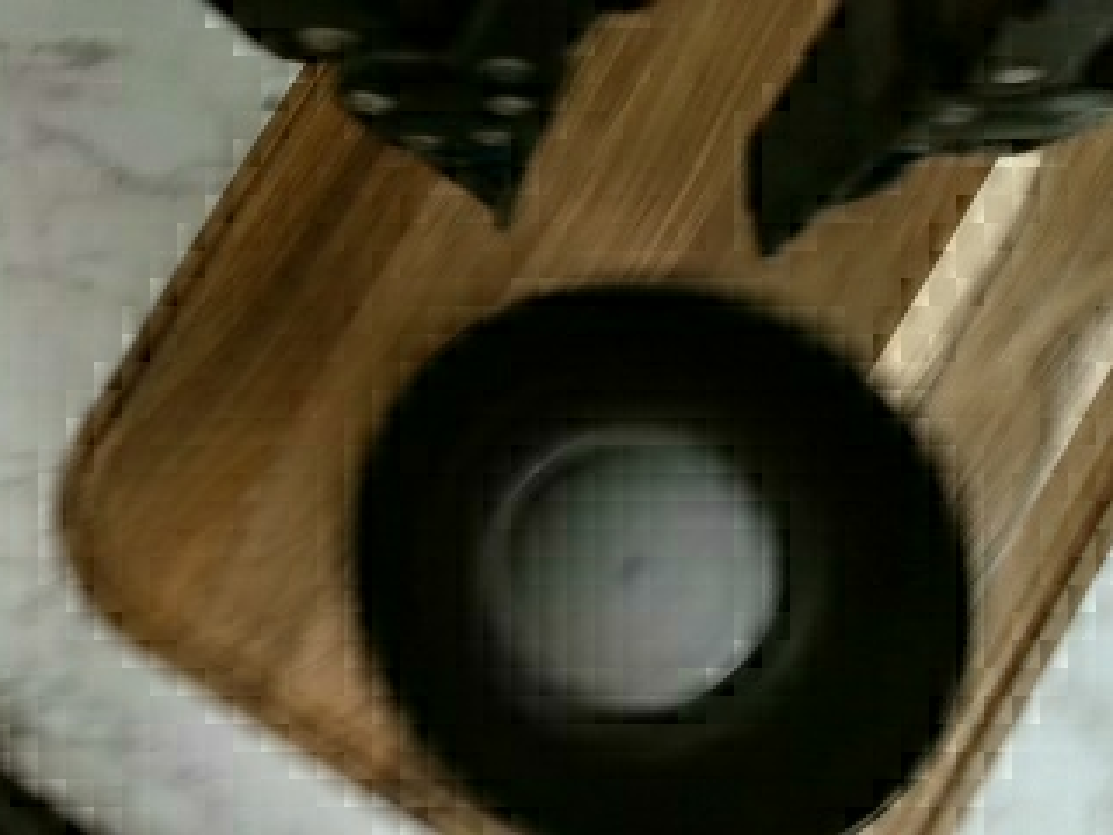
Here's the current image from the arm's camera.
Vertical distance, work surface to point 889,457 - 6.3 cm.
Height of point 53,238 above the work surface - 0.0 cm.
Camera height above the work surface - 38.1 cm.
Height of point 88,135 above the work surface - 0.0 cm.
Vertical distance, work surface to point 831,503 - 3.3 cm.
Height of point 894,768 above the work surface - 7.2 cm.
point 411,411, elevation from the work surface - 7.2 cm.
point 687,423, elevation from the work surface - 2.2 cm.
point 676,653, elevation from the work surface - 1.5 cm.
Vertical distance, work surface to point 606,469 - 1.6 cm.
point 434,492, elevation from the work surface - 4.0 cm.
